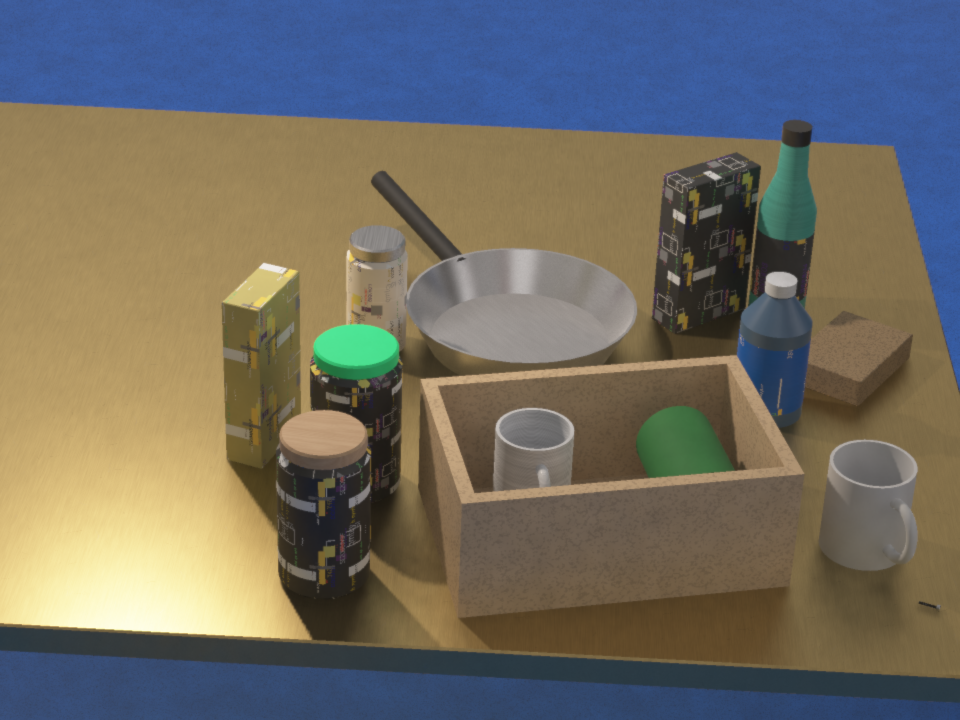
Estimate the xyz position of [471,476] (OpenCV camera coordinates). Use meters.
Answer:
(-0.008, 0.109, 2.056)

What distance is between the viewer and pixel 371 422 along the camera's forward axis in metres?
1.990

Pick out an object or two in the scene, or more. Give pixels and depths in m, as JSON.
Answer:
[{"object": "jar", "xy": [363, 393], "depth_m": 1.971}, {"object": "box", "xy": [261, 362], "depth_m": 2.028}]

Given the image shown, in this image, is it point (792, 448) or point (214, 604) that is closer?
point (214, 604)

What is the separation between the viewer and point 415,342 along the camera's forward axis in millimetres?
2296

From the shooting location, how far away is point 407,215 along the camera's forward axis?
2421 millimetres

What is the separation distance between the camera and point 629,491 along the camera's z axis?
6.123 ft

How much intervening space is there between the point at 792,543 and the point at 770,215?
45.7 centimetres

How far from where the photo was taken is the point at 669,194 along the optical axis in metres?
2.267

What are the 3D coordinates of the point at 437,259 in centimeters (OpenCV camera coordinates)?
(-4.7, -11.2, 245.3)

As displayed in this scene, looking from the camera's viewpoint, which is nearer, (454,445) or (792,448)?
(454,445)

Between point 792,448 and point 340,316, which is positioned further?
point 340,316

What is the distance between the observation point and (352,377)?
1966mm

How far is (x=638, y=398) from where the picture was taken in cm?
204.8

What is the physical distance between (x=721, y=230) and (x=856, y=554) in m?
0.458

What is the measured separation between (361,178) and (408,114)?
1674 mm

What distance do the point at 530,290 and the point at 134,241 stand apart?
45.2 cm

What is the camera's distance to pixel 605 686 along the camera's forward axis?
2812 mm
